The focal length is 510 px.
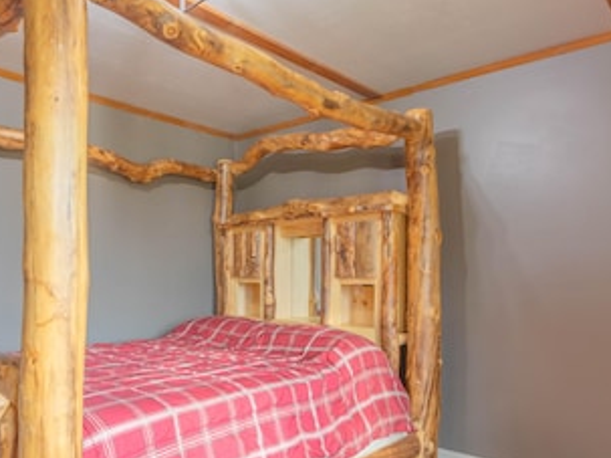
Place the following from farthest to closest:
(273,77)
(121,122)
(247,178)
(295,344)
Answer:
(247,178), (121,122), (295,344), (273,77)

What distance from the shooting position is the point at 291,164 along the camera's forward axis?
389 centimetres

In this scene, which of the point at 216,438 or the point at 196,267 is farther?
the point at 196,267

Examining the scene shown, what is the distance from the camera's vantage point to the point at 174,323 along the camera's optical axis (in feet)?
11.7

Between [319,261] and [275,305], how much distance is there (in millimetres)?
414

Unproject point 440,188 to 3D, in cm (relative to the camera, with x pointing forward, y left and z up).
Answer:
(337, -74, 21)

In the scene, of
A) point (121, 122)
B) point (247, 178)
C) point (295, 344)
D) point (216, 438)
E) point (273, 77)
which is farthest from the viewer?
point (247, 178)

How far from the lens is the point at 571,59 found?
122 inches

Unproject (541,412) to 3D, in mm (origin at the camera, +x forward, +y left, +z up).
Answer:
(2989, -1179, -984)

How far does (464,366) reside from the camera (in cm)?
321

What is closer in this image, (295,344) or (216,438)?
(216,438)

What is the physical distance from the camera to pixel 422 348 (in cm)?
295

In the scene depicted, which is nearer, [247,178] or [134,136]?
[134,136]

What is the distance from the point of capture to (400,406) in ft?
9.30

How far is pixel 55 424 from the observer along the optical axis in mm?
1091

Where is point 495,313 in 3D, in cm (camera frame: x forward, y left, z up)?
(315, -99, -49)

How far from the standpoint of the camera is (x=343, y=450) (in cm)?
234

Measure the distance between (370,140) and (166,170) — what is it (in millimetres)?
1307

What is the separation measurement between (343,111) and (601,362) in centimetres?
177

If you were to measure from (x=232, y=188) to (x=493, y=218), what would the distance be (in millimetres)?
1773

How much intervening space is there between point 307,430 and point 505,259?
1.57 metres

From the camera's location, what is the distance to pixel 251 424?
1919 millimetres

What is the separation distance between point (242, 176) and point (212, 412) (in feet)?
8.38
